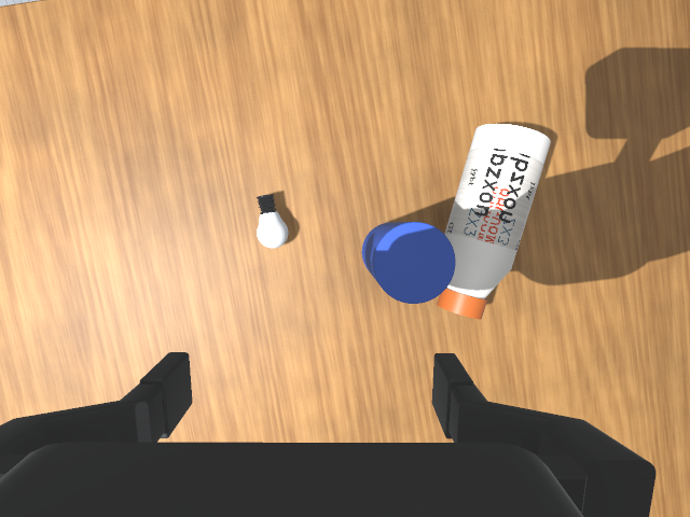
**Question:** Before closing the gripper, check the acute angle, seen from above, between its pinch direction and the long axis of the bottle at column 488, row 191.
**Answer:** around 75°

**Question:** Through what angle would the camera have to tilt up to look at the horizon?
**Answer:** around 85°

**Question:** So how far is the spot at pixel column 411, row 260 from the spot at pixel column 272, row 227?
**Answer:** around 0.10 meters

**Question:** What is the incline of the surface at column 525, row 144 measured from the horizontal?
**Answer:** around 2°

